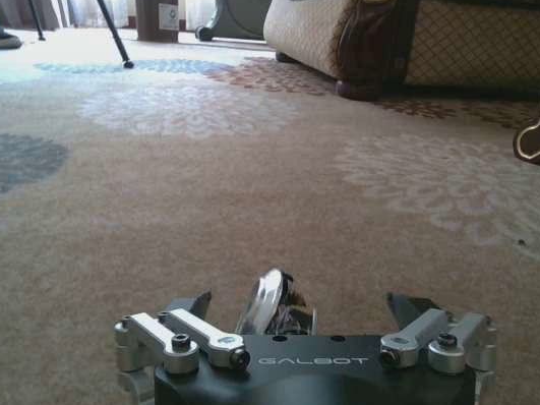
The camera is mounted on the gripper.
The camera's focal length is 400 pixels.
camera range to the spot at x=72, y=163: 20.5 inches
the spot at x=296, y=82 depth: 49.3 inches
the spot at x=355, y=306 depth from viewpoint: 11.6 inches
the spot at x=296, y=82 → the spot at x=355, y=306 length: 41.7 inches
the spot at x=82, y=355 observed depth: 9.4 inches
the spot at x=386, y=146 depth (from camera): 27.1 inches
